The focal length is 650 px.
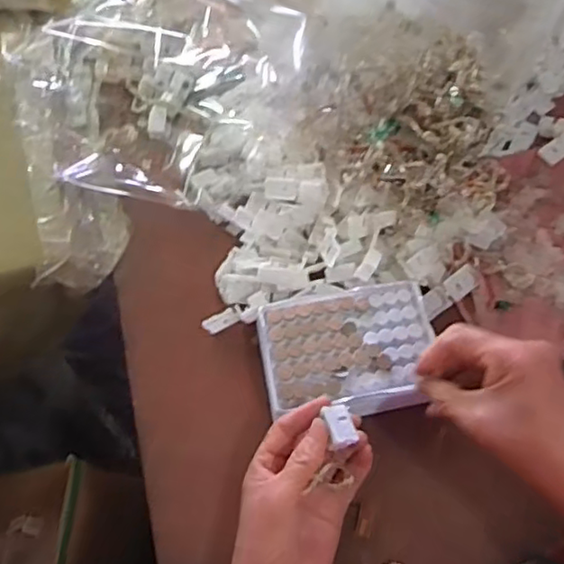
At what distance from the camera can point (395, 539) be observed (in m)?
0.45

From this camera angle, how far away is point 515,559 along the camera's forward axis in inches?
17.62

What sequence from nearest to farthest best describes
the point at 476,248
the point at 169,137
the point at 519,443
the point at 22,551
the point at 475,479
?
the point at 519,443 < the point at 475,479 < the point at 476,248 < the point at 169,137 < the point at 22,551

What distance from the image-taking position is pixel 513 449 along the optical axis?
37.2 cm

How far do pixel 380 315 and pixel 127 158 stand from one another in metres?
0.28

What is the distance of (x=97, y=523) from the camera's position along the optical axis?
698mm

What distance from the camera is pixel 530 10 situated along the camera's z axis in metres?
0.56

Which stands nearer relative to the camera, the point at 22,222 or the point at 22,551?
the point at 22,222

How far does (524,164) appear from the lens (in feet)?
1.91

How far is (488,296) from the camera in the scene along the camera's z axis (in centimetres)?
51.4

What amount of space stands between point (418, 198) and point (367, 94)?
0.11 metres

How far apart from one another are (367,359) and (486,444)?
0.12 meters

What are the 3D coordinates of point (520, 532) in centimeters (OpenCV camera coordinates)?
(16.8, 17.6, 45.1)

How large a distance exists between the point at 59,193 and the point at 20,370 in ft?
0.72

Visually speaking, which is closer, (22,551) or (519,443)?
(519,443)

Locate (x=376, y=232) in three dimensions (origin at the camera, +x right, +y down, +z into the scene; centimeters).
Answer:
(7.9, -4.1, 53.2)

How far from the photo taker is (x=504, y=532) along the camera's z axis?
45.4 centimetres

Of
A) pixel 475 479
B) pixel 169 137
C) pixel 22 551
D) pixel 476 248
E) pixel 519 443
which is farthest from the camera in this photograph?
pixel 22 551

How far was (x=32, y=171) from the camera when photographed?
1.887 feet

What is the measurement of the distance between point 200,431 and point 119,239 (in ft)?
0.62

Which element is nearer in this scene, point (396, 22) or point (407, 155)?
point (407, 155)

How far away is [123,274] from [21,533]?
1.689 ft

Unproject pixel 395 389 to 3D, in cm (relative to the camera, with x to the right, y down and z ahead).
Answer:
(8.3, 7.9, 47.2)
